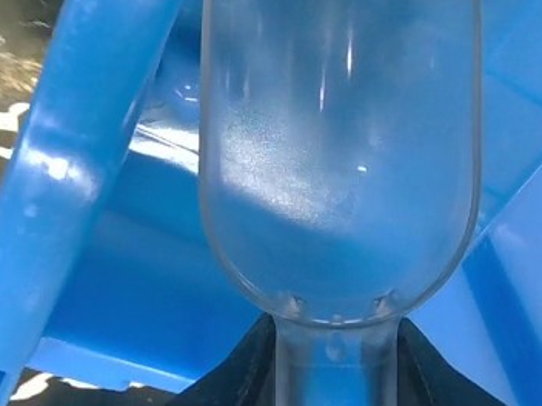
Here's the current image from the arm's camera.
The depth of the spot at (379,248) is 12 cm.
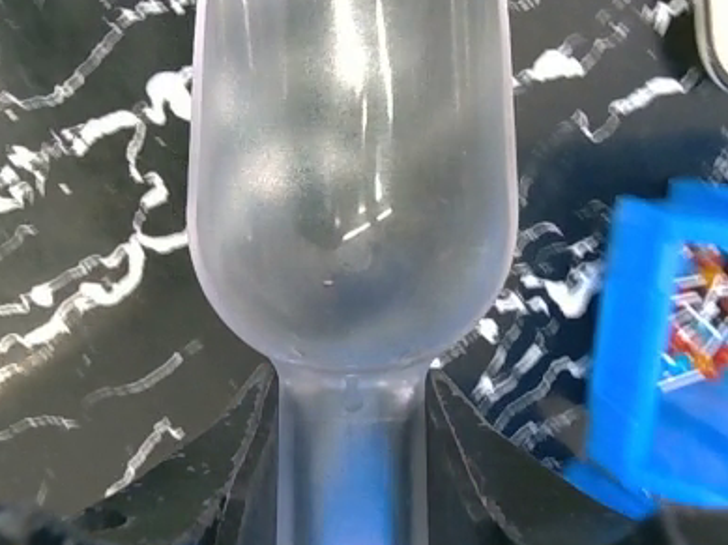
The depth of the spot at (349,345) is 12 cm.
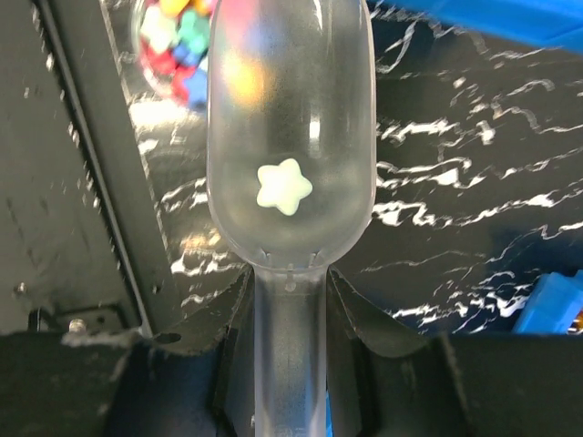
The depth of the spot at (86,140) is 26 cm.
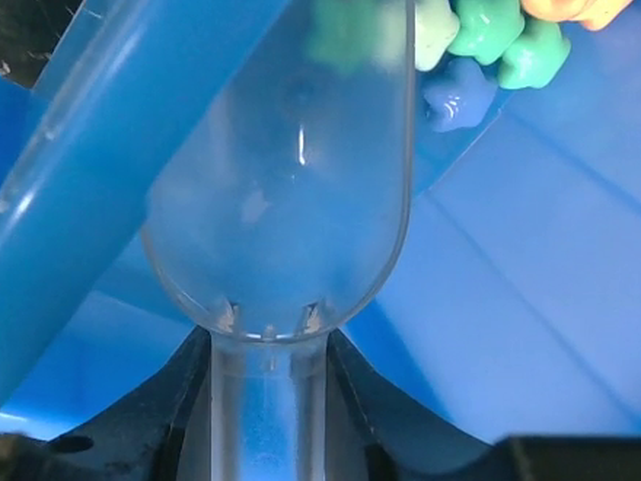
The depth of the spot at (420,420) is 8 cm.
